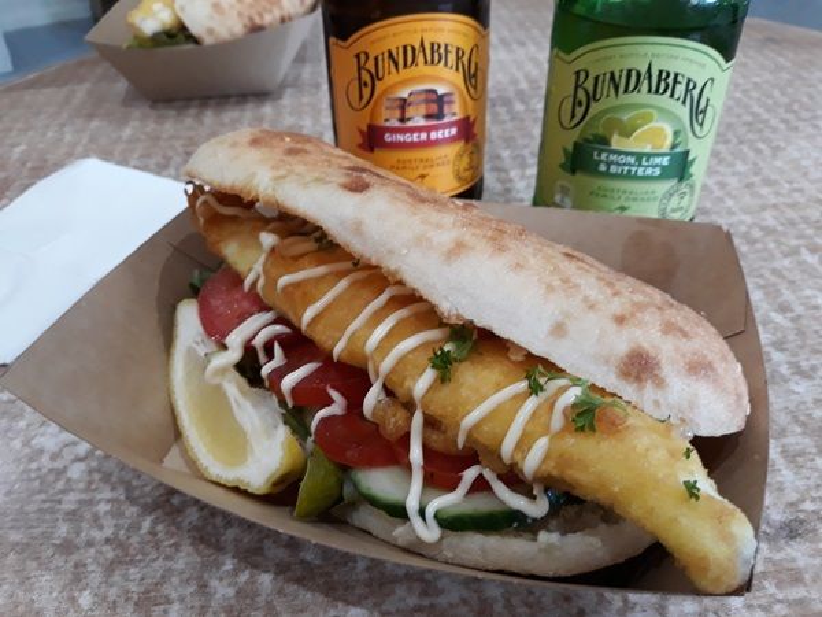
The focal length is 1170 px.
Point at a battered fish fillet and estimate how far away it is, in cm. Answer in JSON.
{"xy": [571, 457], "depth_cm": 33.9}
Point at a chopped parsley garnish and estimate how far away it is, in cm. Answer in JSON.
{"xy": [452, 351], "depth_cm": 36.3}
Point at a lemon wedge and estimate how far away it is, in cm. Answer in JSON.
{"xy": [228, 416], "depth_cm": 40.5}
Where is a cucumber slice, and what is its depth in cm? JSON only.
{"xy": [447, 517], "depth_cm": 35.5}
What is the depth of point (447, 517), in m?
0.355
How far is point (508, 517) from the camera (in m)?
0.353
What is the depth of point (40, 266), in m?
0.506
